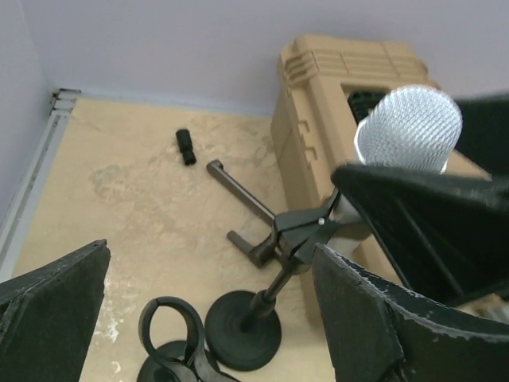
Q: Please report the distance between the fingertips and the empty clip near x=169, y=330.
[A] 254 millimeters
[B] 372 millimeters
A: B
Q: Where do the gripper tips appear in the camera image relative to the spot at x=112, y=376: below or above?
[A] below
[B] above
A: B
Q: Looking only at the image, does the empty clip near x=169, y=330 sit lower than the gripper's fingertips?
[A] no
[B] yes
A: B
